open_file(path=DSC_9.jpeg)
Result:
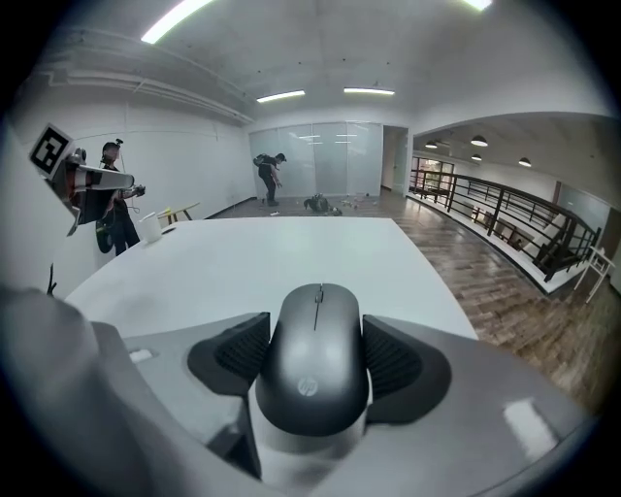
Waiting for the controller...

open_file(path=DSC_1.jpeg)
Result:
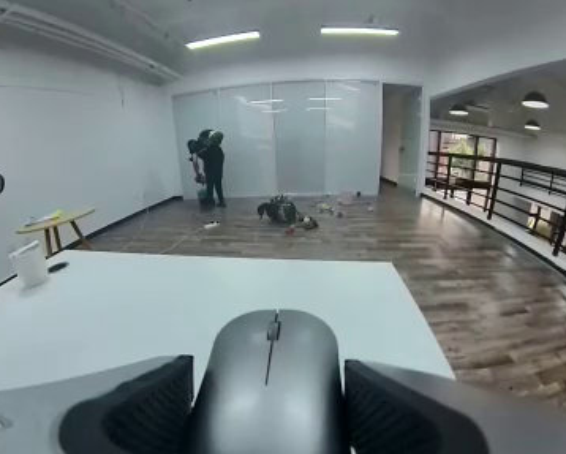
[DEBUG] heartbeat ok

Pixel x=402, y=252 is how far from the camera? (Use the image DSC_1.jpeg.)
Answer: 7.0 ft
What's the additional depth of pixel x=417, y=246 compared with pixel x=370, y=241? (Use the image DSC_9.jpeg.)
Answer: 4.3 ft
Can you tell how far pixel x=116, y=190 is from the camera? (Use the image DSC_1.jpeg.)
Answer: 10.5 ft
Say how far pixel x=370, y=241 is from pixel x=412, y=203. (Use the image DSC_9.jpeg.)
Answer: 13.5 ft
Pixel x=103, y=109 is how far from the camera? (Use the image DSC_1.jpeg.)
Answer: 9.3 ft
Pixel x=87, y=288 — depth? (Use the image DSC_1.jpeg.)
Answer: 1.2 ft
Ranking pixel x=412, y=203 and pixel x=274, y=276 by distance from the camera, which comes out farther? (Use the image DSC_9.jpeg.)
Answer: Pixel x=412, y=203
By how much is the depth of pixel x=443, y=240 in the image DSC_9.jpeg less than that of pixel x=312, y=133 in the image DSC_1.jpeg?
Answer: 8.7 ft
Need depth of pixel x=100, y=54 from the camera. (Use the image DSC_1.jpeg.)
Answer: 8.6 ft
